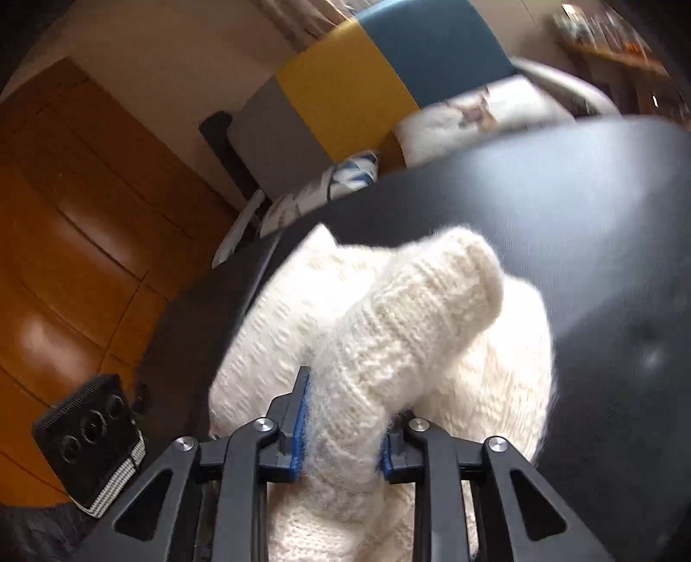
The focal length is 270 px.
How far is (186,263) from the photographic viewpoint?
50.29 inches

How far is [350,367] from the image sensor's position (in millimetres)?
85

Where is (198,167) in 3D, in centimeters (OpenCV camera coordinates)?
(-87.0, -82.8, 132.4)

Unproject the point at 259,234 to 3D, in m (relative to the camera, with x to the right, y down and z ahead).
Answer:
(-0.302, -0.251, 0.951)

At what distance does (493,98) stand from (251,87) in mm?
1056

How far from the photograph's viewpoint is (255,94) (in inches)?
31.73

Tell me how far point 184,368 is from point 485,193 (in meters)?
0.607

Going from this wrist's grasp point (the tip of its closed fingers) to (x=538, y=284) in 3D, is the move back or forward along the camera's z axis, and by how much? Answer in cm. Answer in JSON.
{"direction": "forward", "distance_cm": 3.8}

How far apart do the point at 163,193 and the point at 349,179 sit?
3.715 feet

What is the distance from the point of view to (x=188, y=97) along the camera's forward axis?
922 millimetres

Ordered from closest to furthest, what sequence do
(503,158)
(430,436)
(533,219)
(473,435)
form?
1. (430,436)
2. (473,435)
3. (533,219)
4. (503,158)

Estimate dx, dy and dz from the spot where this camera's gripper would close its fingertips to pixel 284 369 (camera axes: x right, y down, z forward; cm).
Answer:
(-3.4, 0.3, 2.2)

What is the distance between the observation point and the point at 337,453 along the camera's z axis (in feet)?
0.256

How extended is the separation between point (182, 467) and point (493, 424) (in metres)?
0.130

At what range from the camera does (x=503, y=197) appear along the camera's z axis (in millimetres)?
236

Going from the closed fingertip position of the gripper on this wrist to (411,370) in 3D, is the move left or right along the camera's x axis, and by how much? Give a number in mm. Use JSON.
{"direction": "right", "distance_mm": 22}

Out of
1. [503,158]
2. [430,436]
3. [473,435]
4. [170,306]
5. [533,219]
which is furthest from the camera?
[170,306]

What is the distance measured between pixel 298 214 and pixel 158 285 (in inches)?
33.37

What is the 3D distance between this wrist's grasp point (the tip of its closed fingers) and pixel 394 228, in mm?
240

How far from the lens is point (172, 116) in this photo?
1011mm

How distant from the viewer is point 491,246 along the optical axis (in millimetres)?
216

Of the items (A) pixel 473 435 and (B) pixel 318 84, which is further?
(B) pixel 318 84

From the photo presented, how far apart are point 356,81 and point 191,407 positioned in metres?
1.028

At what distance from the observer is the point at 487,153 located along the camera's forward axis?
29.3 cm

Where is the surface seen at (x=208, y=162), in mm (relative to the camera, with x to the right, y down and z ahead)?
(-780, -829, 1288)

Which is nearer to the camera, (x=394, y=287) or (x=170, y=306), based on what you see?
(x=394, y=287)

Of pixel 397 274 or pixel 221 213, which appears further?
pixel 221 213
